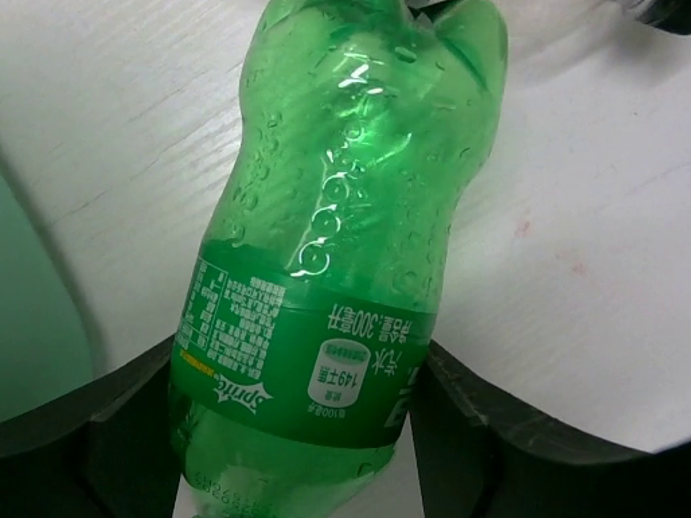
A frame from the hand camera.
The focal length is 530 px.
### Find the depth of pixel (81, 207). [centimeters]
17.6 cm

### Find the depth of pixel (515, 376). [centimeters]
17.7 cm

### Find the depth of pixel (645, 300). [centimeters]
17.6 cm

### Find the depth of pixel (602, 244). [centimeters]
17.6 cm

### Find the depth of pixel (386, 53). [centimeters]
11.0 cm

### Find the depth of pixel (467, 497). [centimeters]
8.7 cm

